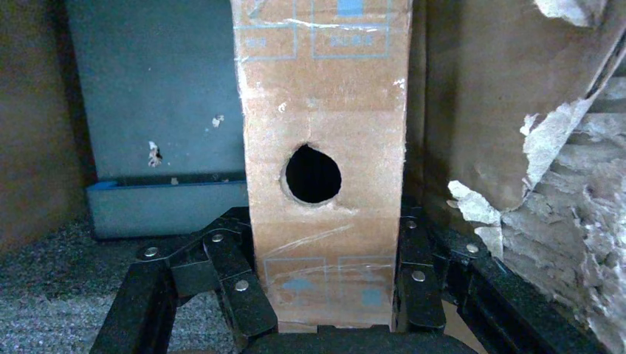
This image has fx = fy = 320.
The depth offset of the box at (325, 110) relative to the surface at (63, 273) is -0.105 m.
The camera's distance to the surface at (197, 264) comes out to 0.103 m.
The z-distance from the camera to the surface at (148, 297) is 0.085 m.
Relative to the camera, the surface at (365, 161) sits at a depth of 0.098 m.
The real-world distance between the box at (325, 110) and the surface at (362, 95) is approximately 0.011 m.
